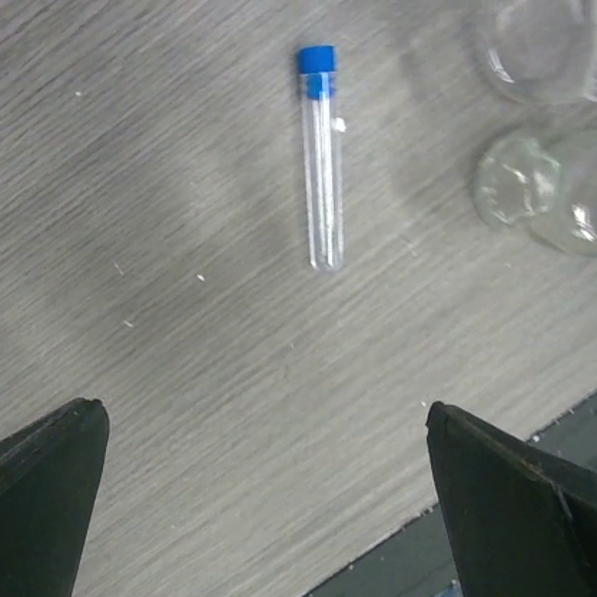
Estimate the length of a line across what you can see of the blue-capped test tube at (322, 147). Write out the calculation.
True size ≈ 8.5 cm
Endpoints: (316, 46), (330, 271)
Size in the image = √((330 - 316)² + (271 - 46)²) = 225 px
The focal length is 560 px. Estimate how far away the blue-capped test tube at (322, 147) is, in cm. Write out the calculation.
Depth = focal length × true size / size in the image = 560 × 8.5 / 225 = 21.2 cm
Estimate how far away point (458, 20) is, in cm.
21.4
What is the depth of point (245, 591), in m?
0.29
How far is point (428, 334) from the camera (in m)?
0.26
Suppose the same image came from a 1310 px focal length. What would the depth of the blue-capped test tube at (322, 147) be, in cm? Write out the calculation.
Depth = focal length × true size / size in the image = 1310 × 8.5 / 225 = 49.5 cm
